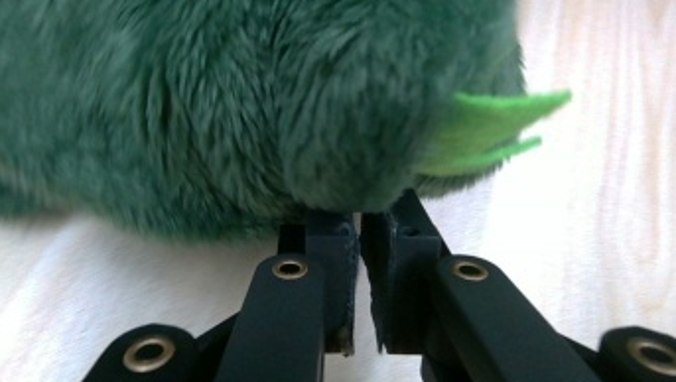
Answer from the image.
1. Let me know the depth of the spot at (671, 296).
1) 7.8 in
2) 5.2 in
2) 5.2 in
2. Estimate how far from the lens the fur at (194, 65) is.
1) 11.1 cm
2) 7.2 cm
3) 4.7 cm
2) 7.2 cm
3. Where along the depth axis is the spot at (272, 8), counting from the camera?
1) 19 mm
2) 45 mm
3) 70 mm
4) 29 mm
3) 70 mm
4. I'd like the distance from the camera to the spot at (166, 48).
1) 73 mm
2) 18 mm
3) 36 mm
1) 73 mm
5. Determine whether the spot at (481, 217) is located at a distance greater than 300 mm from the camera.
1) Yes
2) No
2) No
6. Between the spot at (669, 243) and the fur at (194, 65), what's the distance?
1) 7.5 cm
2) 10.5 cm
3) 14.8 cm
3) 14.8 cm
